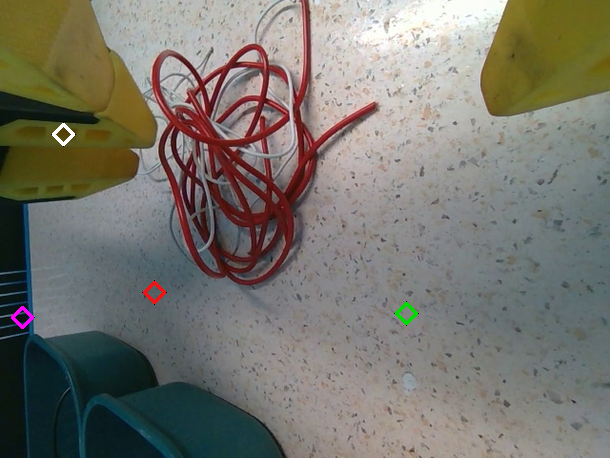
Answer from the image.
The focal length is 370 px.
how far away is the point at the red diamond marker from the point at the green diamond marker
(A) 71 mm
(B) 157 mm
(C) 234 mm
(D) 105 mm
C
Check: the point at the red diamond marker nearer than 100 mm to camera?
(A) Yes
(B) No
B
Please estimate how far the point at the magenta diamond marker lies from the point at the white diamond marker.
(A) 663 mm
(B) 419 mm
A
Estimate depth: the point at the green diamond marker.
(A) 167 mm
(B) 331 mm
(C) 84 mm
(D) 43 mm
A
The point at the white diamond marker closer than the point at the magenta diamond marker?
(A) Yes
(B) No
A
